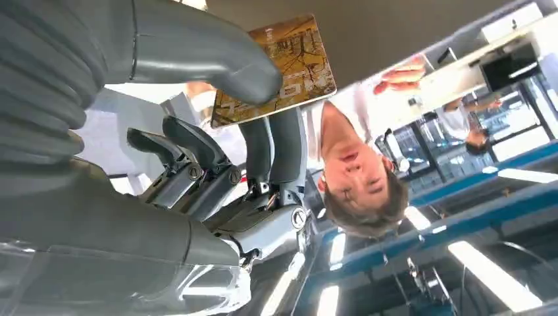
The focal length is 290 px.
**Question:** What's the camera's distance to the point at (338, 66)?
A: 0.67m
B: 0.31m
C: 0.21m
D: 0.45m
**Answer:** B

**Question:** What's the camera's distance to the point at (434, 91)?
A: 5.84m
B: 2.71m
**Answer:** B

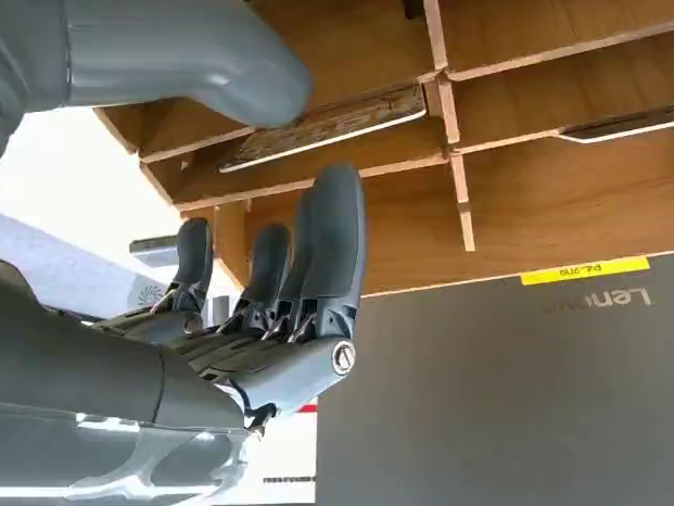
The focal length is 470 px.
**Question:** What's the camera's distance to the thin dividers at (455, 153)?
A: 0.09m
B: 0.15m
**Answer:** B

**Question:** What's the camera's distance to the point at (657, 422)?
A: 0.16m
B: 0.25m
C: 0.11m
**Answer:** B

